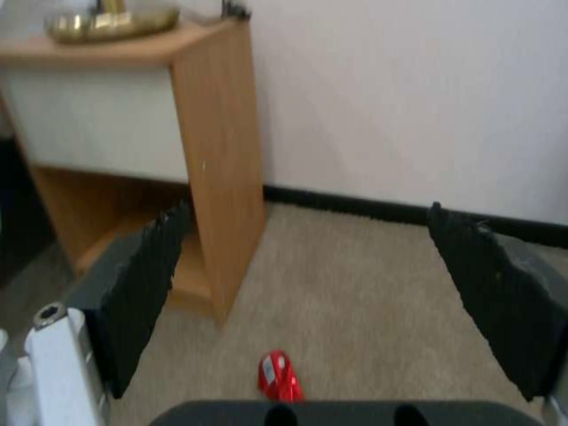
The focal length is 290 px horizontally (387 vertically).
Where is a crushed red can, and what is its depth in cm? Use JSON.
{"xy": [278, 383], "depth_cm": 51.0}
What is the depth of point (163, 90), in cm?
43.1
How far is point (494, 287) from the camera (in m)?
0.086
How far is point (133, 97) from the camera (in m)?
0.450
